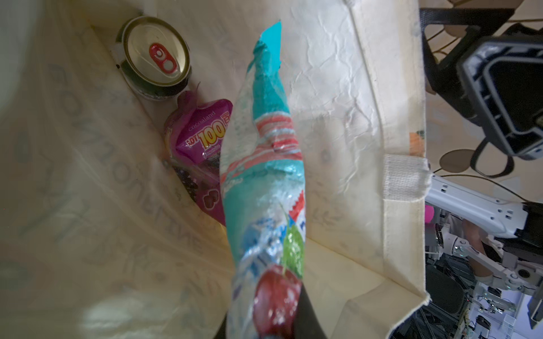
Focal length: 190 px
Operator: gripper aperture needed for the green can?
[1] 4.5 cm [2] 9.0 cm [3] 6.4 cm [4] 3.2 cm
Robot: 3
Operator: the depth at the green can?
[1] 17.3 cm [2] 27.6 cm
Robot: 1
